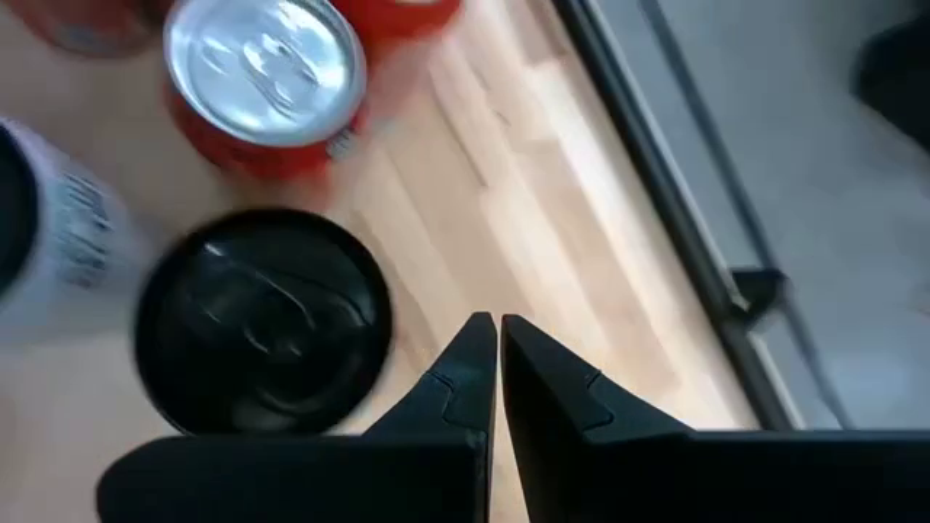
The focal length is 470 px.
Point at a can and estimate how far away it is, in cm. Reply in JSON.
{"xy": [263, 55], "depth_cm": 14.1}
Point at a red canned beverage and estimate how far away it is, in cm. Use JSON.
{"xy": [95, 28], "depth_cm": 21.0}
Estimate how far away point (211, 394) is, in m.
0.096
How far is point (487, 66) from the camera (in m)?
0.356
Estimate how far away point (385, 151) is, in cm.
32.3
